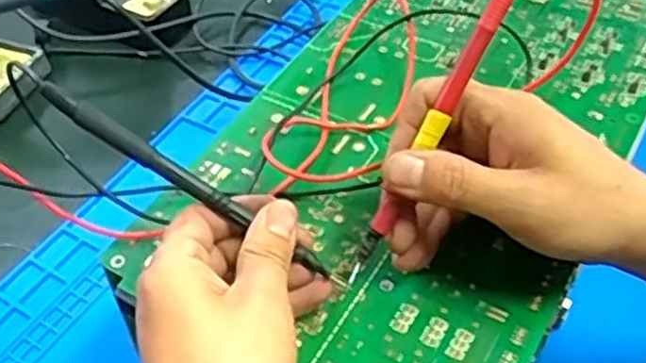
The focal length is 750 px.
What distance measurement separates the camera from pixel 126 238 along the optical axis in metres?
0.40

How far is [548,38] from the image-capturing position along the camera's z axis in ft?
1.67

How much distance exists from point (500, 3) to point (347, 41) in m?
0.18

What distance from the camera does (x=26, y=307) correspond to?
0.51 metres

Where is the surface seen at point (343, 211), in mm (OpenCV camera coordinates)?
(11, 16, 405)

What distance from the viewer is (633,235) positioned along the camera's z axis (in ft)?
1.10

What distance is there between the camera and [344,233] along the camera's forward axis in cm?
39.6

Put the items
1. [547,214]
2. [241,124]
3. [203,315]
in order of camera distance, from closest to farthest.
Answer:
1. [203,315]
2. [547,214]
3. [241,124]

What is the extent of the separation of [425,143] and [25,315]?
316 millimetres

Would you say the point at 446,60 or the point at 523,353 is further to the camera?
the point at 446,60

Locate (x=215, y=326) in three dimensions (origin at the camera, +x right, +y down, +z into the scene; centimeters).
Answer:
(-4.1, 5.5, 28.5)

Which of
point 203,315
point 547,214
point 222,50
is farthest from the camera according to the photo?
point 222,50

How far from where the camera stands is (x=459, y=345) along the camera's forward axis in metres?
0.35

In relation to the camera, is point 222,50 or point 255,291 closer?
point 255,291

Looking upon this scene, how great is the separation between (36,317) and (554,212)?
352 millimetres

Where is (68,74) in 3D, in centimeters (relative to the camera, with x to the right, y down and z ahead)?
(-25.8, -10.8, 74.2)

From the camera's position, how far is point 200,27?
712 millimetres

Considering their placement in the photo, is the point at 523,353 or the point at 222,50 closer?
the point at 523,353

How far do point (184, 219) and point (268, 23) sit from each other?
0.45 metres

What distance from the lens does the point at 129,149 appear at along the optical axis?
336 millimetres

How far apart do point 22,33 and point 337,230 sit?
0.45 meters

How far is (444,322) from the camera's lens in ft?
1.17

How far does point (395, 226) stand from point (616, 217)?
94 mm
